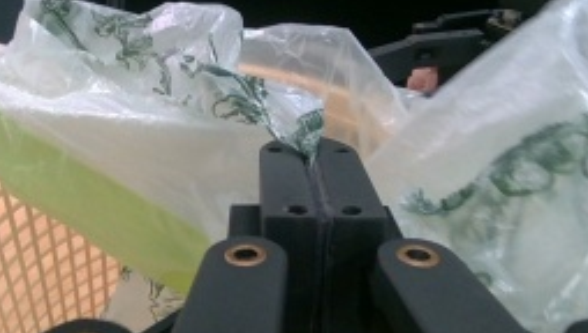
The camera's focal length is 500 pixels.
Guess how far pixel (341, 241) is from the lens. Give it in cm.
8.8 centimetres
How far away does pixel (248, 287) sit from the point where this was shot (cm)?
7.0 centimetres
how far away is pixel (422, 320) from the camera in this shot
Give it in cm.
6.3 centimetres
